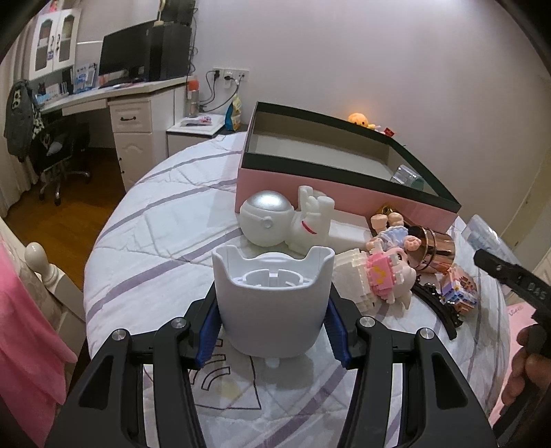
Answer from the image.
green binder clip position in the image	no green binder clip in this image
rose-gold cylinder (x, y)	x=434, y=252
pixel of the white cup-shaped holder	x=272, y=307
